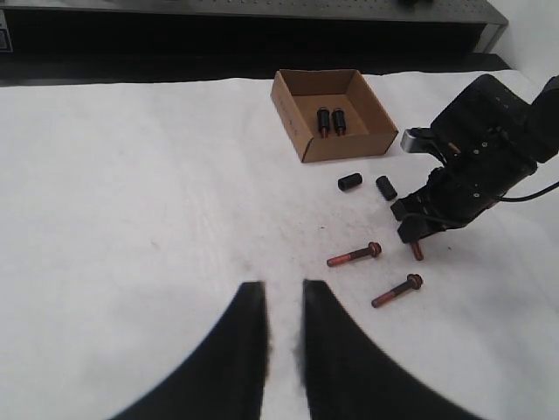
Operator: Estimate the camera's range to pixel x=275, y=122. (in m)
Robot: The depth is 0.680 m.
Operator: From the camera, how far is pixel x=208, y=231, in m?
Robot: It's 0.526 m away.
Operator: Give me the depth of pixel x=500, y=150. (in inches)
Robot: 16.5 in, roughly.
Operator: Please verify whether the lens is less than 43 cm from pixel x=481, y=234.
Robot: no
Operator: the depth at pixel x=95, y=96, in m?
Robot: The depth is 0.627 m.
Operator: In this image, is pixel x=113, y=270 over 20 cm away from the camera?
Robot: yes
